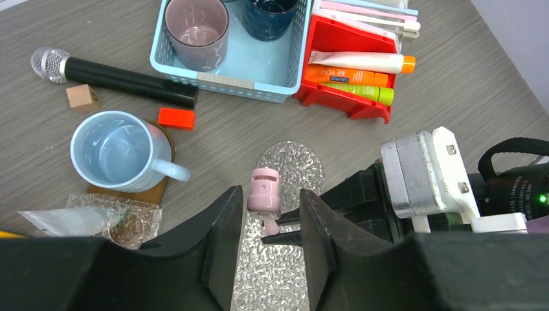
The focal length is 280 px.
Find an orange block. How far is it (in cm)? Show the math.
Pixel: (174, 118)
Edges: (159, 116), (193, 120)
Apparent size = √((193 − 159)² + (120 − 116)²) = 34 px
Actual size ≈ 5.1 cm
Depth = focal length × actual size ÷ apparent size = 280 × 5.1 ÷ 34 = 42.0 cm
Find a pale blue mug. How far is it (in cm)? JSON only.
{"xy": [120, 149], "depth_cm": 39.8}
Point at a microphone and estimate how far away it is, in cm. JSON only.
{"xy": [59, 68], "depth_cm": 39.2}
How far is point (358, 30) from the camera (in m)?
0.441
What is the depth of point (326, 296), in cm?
7.3
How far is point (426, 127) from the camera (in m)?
0.526
